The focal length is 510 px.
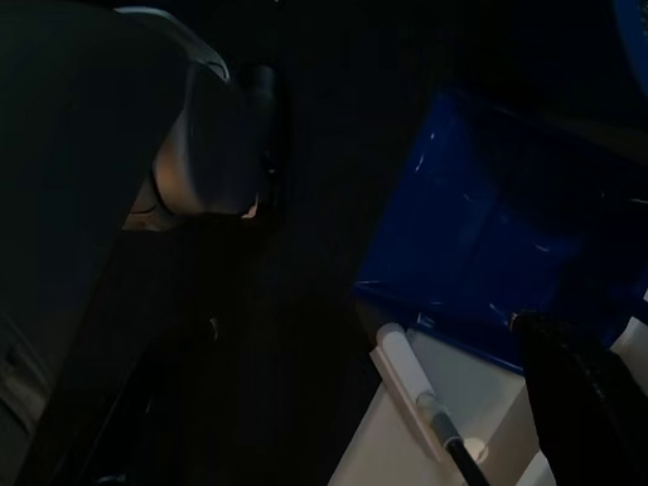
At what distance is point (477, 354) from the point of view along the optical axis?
19.12 inches

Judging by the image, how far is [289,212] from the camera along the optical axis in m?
0.593

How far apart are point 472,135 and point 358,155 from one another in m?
0.125

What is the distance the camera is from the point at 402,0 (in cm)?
54.3

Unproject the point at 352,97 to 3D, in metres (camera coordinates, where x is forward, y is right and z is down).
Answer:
(0.566, 0.031, -0.160)

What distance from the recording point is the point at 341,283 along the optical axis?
1.965 feet

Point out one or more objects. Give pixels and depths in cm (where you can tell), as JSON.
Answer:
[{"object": "blue dustpan", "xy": [507, 251]}, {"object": "white-handled stick", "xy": [419, 390], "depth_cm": 47.3}]

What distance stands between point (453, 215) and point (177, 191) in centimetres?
39.9

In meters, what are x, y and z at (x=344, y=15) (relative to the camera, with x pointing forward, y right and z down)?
(0.547, 0.022, -0.242)

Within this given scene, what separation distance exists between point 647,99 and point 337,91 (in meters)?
0.361

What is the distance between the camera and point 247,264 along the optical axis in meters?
0.607

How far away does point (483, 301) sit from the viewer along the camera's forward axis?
56.7 cm

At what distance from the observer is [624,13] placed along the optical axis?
0.231 metres

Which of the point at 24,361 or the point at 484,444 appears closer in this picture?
the point at 24,361

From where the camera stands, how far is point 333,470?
614mm

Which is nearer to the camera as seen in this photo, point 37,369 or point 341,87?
point 37,369

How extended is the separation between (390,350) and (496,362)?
99mm
